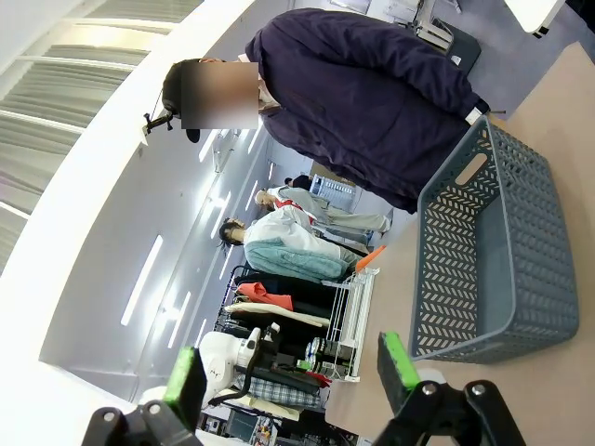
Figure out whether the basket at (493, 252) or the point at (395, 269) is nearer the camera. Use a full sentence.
Looking at the point at (395, 269) and the basket at (493, 252), the camera sits closer to the basket at (493, 252).

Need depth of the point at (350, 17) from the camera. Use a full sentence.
Seen from the camera, the point at (350, 17) lies at a depth of 63.5cm.

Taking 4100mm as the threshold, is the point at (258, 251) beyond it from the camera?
No

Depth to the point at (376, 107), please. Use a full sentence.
The camera is separated from the point at (376, 107) by 69.6cm.

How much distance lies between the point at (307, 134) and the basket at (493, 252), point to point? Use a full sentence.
Taking depth into account, the point at (307, 134) and the basket at (493, 252) are 52.3cm apart.

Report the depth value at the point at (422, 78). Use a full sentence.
Seen from the camera, the point at (422, 78) lies at a depth of 60.9cm.

